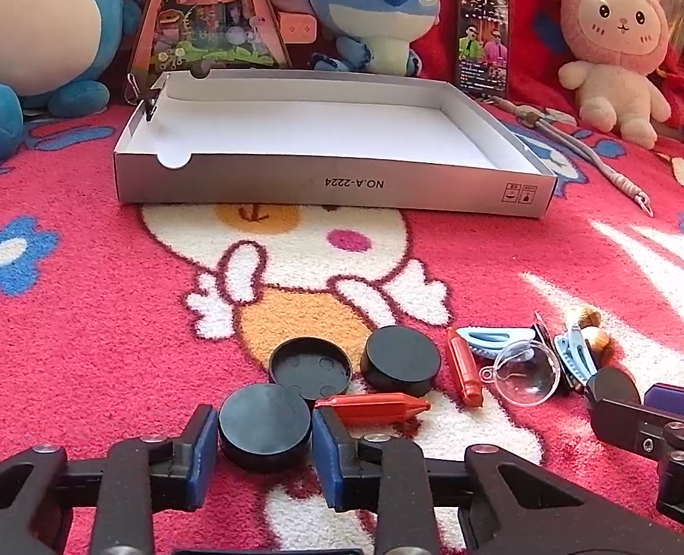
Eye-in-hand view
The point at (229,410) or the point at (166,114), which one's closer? point at (229,410)
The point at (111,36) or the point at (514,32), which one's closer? point at (111,36)
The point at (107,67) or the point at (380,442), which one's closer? point at (380,442)
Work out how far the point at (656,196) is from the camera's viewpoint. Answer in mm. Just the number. 438
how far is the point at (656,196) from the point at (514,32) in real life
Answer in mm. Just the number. 315
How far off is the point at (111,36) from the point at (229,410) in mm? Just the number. 412
